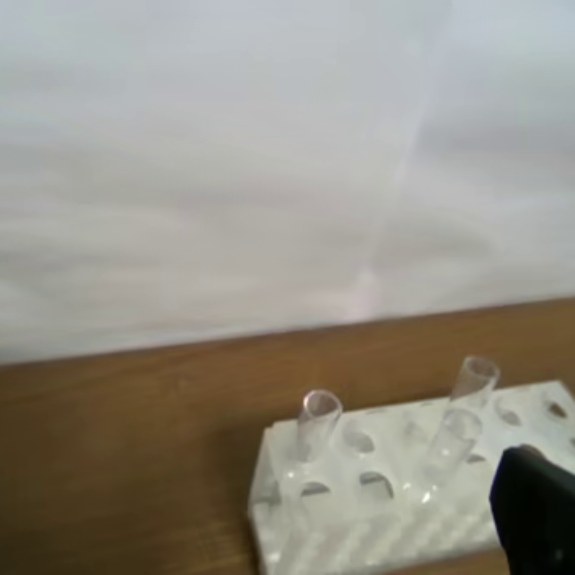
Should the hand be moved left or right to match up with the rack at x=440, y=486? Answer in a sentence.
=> To grasp the rack at x=440, y=486, the jaws have to slide right.
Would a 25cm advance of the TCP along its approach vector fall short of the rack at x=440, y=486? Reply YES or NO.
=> NO
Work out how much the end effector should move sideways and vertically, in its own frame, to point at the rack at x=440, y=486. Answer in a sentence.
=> Aligning the claw with the rack at x=440, y=486 in the end effector's frame takes 9.5cm to the right and 12.2cm down.
